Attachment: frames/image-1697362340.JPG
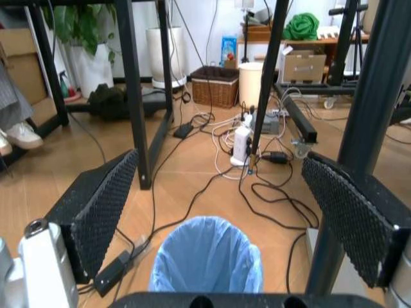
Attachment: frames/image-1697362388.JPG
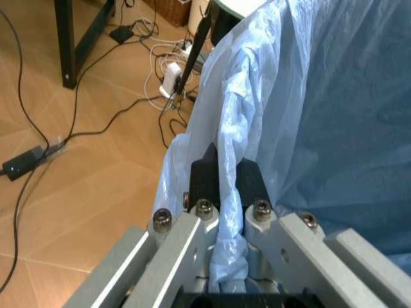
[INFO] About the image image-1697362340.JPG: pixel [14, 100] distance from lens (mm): 1164
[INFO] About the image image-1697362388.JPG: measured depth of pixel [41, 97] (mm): 983
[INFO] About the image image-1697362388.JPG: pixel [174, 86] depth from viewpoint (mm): 1254
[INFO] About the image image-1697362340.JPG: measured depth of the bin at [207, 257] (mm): 563
